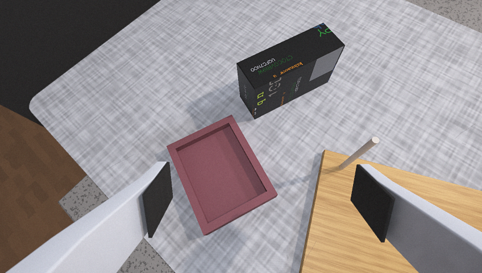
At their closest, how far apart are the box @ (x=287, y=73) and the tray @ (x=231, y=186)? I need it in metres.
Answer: 0.02
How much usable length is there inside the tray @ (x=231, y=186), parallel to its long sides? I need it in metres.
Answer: 0.07
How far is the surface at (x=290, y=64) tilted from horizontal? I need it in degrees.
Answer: 0
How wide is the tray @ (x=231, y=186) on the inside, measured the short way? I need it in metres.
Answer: 0.06
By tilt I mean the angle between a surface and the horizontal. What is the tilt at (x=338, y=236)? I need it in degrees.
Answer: 0
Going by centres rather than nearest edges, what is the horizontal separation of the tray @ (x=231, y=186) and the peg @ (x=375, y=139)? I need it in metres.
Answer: 0.11
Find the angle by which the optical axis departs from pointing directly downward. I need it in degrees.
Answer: 23
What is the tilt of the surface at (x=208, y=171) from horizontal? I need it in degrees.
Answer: 0
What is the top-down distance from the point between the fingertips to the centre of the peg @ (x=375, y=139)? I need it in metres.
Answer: 0.08
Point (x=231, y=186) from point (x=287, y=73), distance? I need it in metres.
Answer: 0.11
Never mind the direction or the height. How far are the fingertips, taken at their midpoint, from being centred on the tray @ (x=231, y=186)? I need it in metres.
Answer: 0.04
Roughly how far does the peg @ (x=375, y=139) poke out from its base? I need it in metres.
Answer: 0.07
